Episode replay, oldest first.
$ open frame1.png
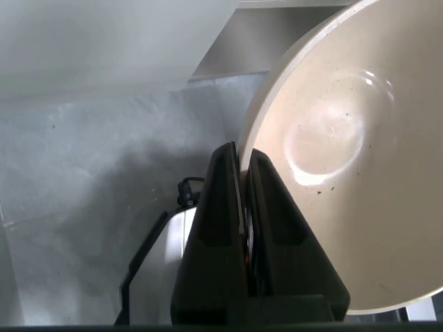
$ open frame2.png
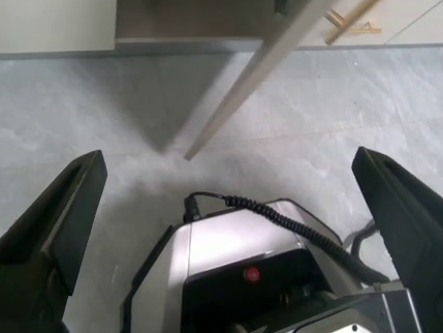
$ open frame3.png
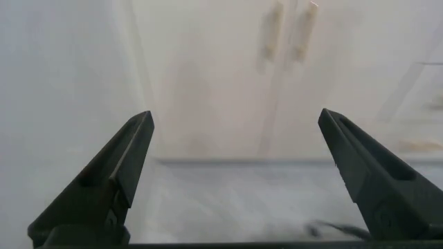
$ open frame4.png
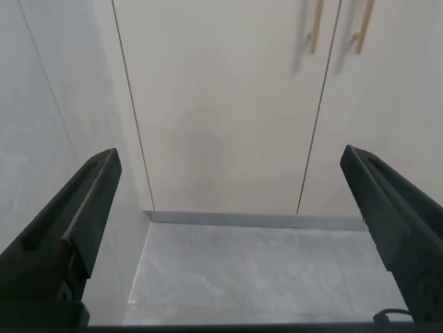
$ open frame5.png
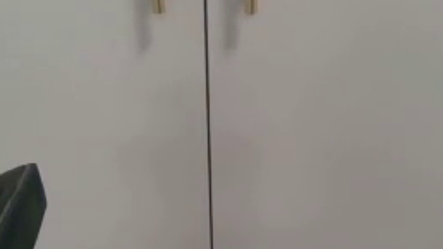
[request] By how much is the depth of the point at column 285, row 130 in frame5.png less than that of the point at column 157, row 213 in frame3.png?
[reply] 30.7cm
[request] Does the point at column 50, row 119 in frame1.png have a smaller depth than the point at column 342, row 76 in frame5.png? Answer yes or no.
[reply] no
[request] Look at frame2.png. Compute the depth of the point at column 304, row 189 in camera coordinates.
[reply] roughly 102.3cm
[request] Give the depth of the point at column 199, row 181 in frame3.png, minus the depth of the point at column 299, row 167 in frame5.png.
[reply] 39.4cm
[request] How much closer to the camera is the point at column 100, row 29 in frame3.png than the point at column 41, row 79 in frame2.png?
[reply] 30.6cm
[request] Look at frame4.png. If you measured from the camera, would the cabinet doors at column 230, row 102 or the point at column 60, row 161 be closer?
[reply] the point at column 60, row 161
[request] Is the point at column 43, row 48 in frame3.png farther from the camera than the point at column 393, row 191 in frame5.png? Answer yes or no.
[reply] no
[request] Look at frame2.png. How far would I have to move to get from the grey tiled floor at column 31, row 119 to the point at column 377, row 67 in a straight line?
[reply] roughly 113.2cm
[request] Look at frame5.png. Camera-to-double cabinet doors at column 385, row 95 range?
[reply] roughly 57.7cm
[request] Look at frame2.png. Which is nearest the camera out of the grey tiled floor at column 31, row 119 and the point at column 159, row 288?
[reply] the point at column 159, row 288
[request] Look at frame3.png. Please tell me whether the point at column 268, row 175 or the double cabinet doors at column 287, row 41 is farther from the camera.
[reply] the point at column 268, row 175
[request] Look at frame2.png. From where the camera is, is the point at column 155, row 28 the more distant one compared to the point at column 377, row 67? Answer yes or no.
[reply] no
